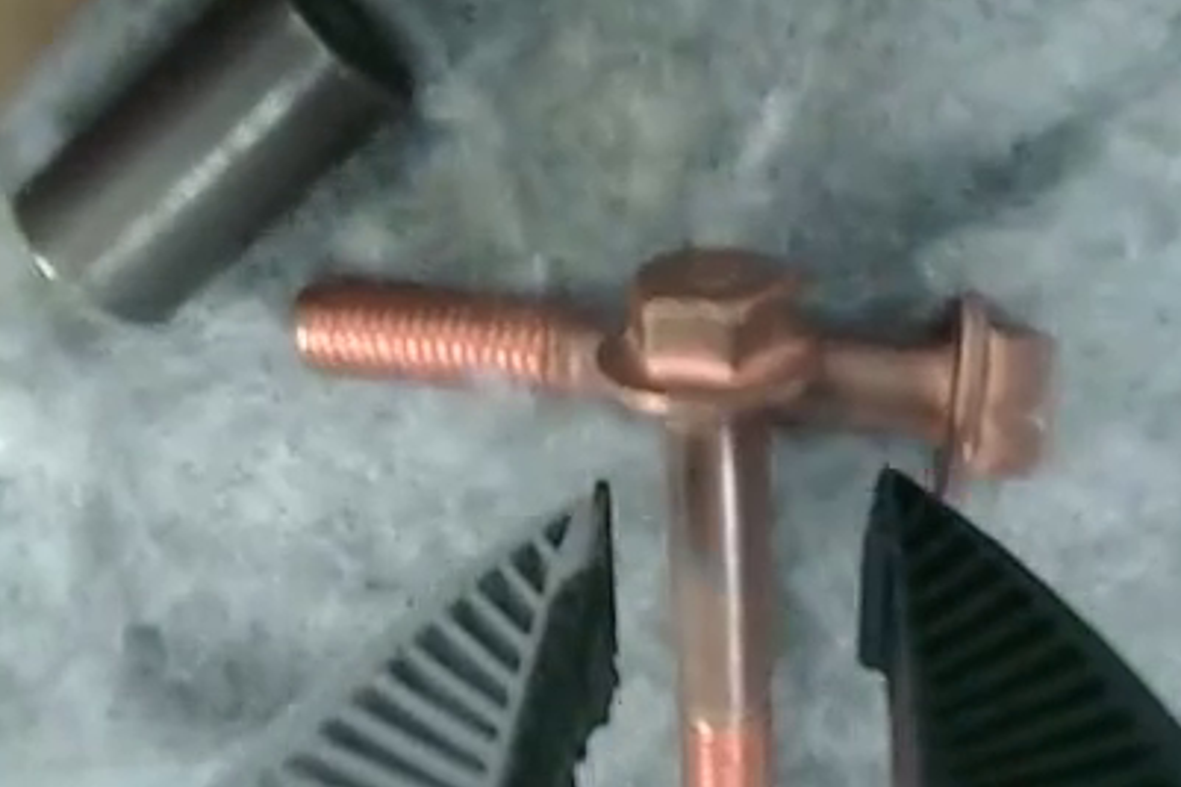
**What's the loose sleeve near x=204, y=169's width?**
Maybe 2 centimetres.

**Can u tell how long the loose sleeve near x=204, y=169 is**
It measures roughly 4 centimetres.

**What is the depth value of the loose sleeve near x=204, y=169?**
Somewhere near 12 centimetres.

